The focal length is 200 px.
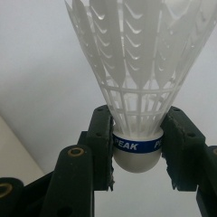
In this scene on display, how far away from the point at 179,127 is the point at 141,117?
0.057 feet

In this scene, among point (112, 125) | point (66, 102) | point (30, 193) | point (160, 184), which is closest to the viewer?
point (30, 193)

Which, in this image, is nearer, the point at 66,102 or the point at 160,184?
the point at 160,184

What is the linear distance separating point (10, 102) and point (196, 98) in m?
0.237

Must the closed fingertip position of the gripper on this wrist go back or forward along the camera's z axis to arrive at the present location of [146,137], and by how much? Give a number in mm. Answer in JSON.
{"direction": "back", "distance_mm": 32}

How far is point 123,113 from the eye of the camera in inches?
2.81

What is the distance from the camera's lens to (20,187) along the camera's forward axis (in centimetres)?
5.8

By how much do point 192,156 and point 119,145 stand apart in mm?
29

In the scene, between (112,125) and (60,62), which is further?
(60,62)

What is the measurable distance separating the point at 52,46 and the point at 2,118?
0.111 metres

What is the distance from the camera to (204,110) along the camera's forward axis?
238 mm

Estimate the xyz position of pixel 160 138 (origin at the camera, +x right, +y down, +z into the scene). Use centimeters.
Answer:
(2.3, 1.3, 8.4)

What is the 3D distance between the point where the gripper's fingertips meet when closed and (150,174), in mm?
145

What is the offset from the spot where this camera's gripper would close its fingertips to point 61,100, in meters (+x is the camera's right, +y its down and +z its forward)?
(-0.075, -0.016, 0.140)

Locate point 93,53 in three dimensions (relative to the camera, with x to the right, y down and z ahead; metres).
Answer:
(-0.005, -0.017, 0.062)

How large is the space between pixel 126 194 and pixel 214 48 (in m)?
0.217

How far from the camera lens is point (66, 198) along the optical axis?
49 mm

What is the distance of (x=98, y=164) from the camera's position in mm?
74

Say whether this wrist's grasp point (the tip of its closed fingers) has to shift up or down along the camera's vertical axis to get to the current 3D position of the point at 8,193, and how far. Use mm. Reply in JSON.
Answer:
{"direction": "down", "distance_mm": 17}

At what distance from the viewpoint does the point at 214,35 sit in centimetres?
25.0

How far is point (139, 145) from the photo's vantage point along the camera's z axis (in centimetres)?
7.9

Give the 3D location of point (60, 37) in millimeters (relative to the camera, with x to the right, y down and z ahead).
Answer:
(-63, -95, 264)

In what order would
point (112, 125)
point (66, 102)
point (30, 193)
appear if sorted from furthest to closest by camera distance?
point (66, 102) → point (112, 125) → point (30, 193)

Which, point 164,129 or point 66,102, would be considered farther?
point 66,102

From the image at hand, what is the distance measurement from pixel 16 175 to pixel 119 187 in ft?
0.376

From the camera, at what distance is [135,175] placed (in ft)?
0.765

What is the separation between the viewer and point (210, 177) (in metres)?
0.059
